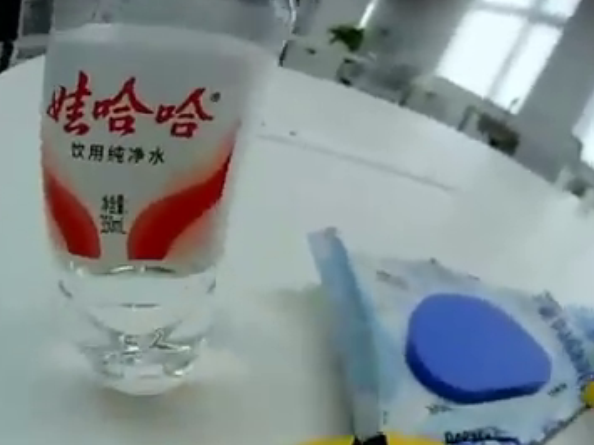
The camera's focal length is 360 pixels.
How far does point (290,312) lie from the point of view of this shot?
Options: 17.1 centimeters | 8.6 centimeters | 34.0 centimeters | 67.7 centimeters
17.1 centimeters

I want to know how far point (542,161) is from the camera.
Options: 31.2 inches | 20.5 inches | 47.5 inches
47.5 inches

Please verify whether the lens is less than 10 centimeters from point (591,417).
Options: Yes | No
No

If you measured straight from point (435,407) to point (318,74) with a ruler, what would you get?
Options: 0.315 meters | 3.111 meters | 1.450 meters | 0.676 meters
3.111 meters

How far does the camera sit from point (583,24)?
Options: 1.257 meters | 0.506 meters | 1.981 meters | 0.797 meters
1.981 meters

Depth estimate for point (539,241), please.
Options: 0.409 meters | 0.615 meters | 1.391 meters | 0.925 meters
0.409 meters

